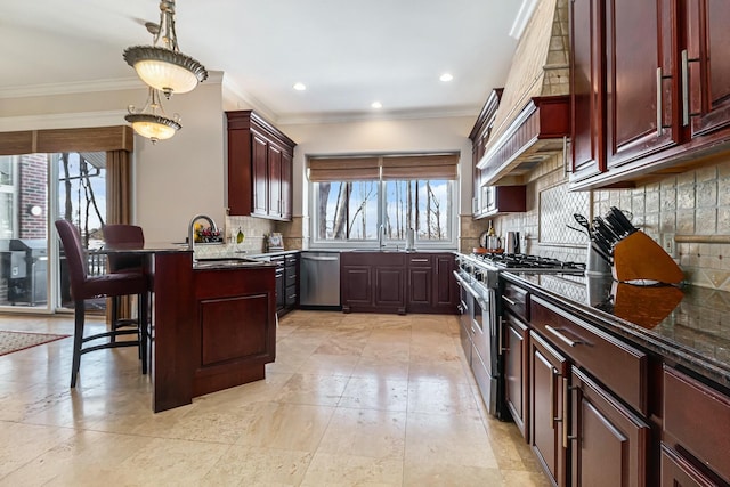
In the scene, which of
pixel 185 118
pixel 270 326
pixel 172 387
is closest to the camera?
pixel 172 387

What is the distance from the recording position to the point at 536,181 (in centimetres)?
322

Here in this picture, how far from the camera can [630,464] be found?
33.6 inches

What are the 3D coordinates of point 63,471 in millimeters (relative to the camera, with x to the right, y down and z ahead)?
(-1401, 1060, 1625)

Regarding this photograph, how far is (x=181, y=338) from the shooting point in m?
2.23

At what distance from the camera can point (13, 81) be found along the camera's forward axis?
430 cm

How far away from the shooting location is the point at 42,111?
14.7 ft

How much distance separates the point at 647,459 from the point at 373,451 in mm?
1287

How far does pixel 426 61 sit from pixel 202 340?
3.40 metres

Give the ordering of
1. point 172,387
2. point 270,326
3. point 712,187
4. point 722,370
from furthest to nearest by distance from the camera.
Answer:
point 270,326 > point 172,387 > point 712,187 > point 722,370

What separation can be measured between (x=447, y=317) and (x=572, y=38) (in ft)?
11.6

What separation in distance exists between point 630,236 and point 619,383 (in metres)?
0.86

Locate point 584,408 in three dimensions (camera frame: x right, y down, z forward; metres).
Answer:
(0.70, 0.52, 1.11)

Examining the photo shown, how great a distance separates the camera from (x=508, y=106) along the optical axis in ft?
8.85

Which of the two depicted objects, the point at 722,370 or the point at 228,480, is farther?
the point at 228,480

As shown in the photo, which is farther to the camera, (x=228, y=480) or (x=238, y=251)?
(x=238, y=251)

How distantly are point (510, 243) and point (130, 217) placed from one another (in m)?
4.44

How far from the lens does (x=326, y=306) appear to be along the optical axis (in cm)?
508

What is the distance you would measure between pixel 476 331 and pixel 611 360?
5.38 ft

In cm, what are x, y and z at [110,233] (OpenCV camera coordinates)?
(-241, -10, 331)

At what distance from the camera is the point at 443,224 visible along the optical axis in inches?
217

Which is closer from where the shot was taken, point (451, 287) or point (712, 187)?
point (712, 187)

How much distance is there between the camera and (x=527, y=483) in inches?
61.4
